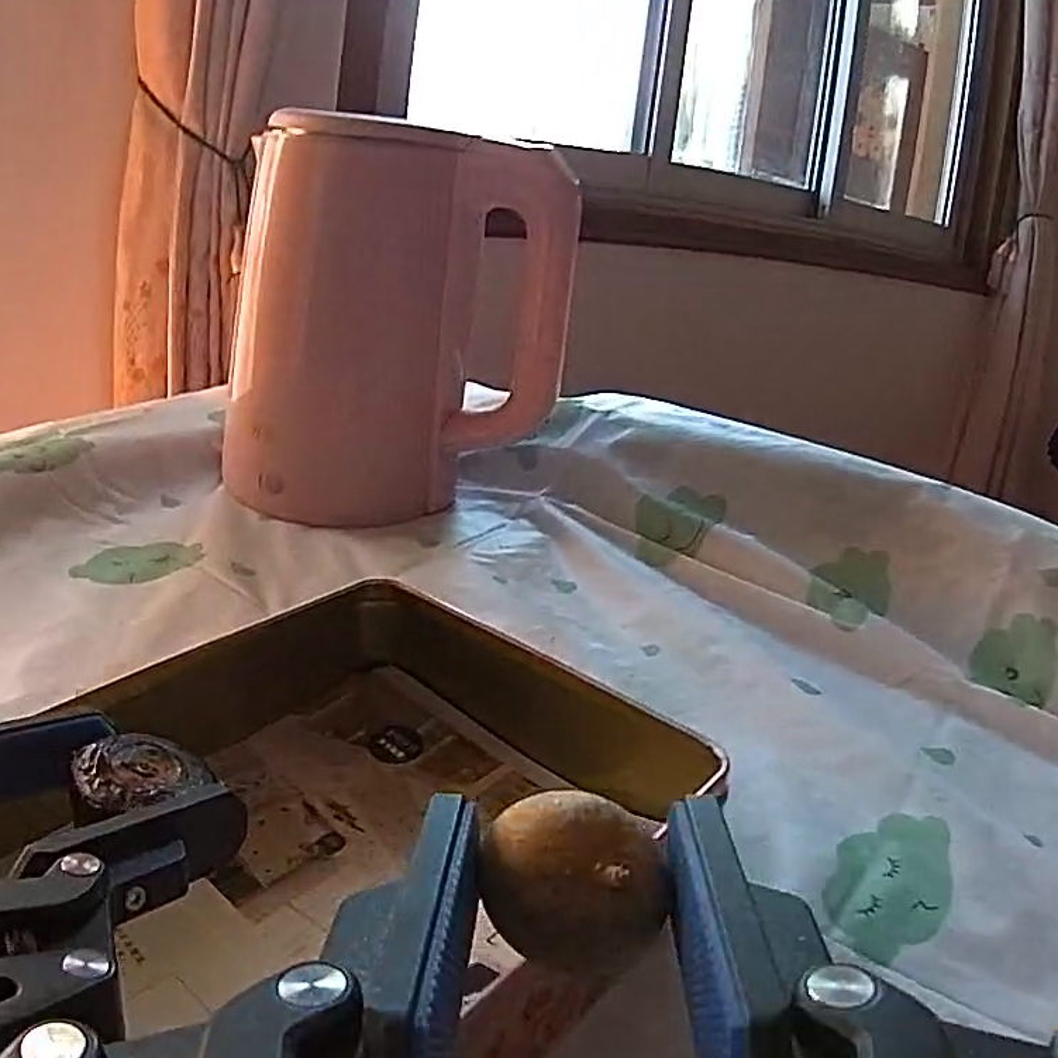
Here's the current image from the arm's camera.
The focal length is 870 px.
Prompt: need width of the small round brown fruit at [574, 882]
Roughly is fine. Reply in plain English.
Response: Close to 1 in.

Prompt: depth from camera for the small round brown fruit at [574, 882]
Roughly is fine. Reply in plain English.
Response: It's about 4 in away.

